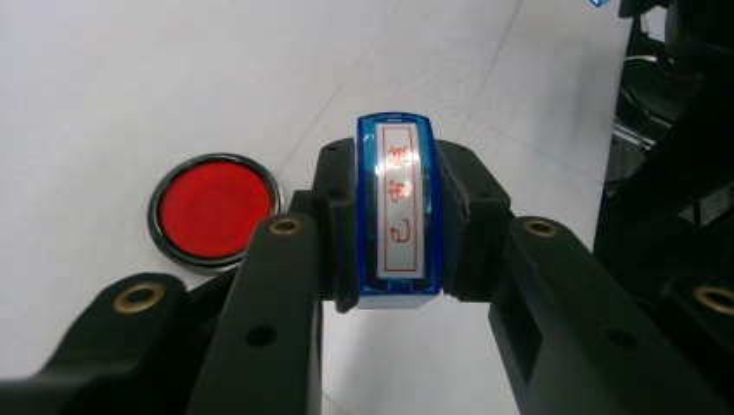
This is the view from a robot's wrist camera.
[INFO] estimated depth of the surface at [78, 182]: 205mm.
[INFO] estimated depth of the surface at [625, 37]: 351mm.
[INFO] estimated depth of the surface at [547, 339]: 61mm.
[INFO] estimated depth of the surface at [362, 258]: 99mm.
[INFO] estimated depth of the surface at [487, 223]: 85mm.
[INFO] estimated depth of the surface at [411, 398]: 184mm.
